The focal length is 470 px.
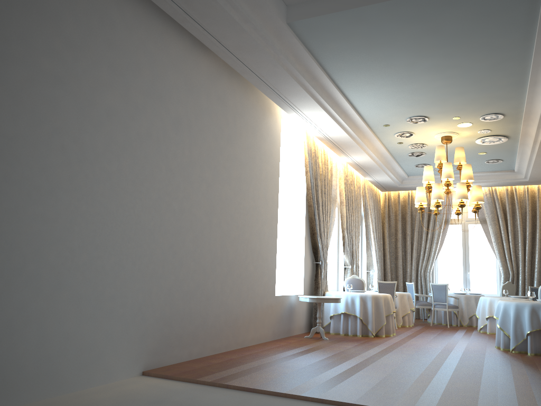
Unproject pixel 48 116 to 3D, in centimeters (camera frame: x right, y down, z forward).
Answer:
(-198, -77, 419)

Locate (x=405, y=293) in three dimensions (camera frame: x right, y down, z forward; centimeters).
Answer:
(343, 231, 1192)

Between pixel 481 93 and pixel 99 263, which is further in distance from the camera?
pixel 481 93

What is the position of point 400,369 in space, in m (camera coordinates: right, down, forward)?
(1.63, 2.09, 5.90)

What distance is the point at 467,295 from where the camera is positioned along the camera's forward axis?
1265 centimetres

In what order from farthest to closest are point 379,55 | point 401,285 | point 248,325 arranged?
point 401,285 > point 248,325 > point 379,55

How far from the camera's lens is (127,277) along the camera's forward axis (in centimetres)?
501

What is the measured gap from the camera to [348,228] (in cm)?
1209

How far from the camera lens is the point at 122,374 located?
16.1 feet

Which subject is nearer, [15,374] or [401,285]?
[15,374]

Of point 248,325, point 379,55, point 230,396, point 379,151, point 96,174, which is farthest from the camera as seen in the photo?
point 379,151

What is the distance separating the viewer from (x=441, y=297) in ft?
40.0

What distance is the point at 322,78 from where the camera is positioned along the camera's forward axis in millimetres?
7531

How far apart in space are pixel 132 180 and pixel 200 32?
6.90ft

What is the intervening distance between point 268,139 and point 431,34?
3.24 metres

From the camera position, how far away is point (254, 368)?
221 inches

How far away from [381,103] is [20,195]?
6.50 metres

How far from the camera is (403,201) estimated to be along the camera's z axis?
1551cm

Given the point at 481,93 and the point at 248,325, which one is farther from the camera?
the point at 481,93

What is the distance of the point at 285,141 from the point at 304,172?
0.85 m

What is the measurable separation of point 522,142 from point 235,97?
695cm

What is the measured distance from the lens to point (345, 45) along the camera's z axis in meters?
6.56

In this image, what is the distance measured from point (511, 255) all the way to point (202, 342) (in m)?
10.9
